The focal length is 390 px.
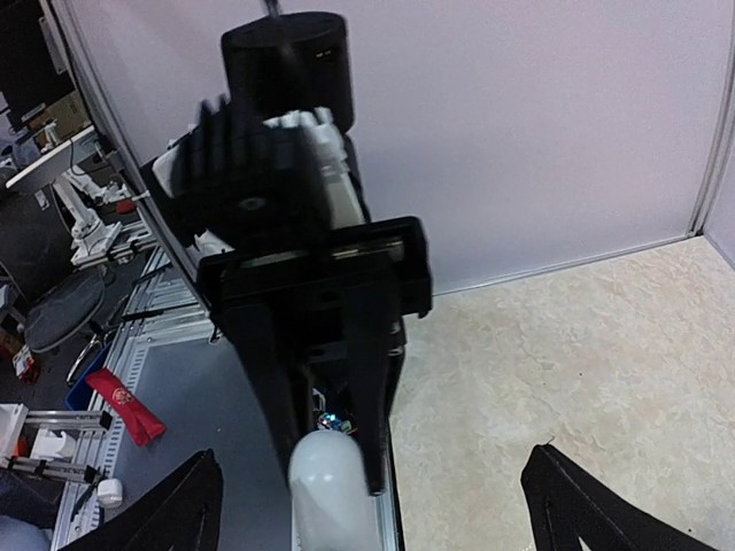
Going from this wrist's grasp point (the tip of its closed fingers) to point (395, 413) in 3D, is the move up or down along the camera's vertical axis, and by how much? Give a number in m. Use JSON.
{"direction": "down", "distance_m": 0.138}

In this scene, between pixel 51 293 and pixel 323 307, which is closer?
pixel 323 307

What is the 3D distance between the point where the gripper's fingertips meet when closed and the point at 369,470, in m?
0.034

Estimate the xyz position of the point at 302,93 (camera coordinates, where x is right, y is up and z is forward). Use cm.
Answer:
(-3.0, 8.2, 16.3)

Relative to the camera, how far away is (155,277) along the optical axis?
88.1 cm

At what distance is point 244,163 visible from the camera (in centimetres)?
8.1

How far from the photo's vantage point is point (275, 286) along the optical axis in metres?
0.146

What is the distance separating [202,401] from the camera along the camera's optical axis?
22.96 inches

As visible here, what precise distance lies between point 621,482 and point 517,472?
0.138 m

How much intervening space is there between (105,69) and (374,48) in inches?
14.62

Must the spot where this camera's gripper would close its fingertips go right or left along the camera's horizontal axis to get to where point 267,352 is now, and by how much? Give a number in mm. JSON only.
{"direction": "left", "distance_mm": 38}

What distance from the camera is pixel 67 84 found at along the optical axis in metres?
0.486

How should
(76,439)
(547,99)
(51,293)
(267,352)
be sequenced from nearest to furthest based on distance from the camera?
(267,352) → (547,99) → (76,439) → (51,293)

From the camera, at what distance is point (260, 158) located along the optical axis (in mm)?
81

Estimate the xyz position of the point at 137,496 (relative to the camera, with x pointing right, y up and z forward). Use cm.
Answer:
(-35.8, -34.4, 46.5)

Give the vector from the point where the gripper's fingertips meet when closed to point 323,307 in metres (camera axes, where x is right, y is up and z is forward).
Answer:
(-0.019, 0.040, 0.061)

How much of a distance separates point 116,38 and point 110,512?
694mm

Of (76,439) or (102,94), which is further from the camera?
(76,439)

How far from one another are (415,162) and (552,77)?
0.781 ft

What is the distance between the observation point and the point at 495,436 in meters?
0.456

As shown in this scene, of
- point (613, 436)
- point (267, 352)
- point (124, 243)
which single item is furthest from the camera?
point (124, 243)

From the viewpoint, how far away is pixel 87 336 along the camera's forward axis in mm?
1954

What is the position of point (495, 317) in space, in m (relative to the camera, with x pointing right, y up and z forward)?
(0.200, -0.068, 0.598)

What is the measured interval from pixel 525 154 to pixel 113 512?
848mm

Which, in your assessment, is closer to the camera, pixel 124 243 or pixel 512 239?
pixel 512 239

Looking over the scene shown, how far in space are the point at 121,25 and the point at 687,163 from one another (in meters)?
0.953

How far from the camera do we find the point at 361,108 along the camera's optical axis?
1.584ft
